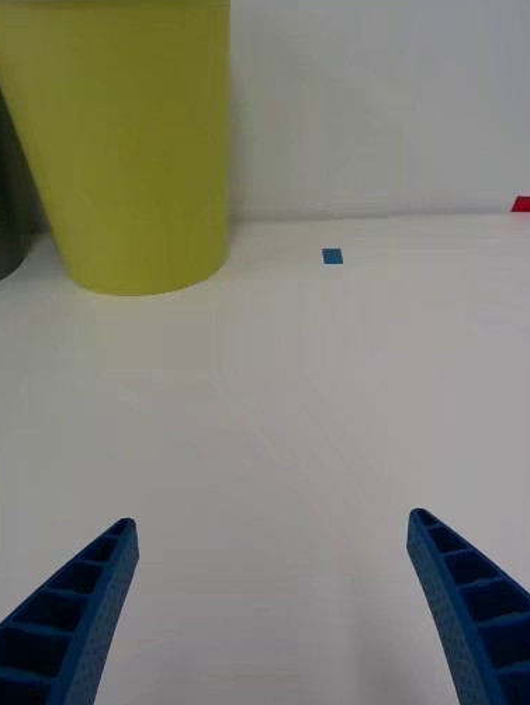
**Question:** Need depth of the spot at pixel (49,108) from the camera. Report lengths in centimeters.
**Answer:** 40.6 cm

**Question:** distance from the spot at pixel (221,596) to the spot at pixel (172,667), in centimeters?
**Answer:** 3.7 cm

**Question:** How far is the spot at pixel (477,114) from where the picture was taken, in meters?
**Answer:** 0.580 m

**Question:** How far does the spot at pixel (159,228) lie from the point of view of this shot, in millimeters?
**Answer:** 467 mm

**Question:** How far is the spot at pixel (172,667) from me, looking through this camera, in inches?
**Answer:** 8.6 in

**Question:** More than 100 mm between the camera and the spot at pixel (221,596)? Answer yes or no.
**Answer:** yes

